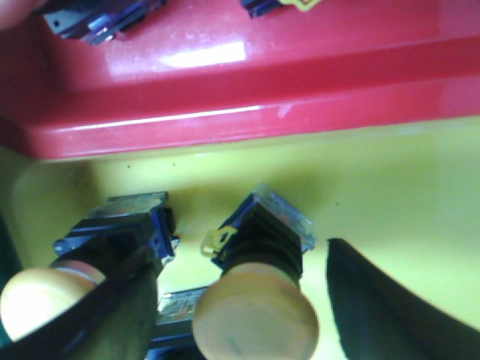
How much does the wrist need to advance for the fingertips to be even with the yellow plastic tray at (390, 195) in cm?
5.6 cm.
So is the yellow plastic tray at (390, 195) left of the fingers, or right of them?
Right.
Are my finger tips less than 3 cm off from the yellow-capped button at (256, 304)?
Yep.
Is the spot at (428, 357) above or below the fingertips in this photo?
Below.
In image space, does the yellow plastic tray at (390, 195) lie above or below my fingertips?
Above.
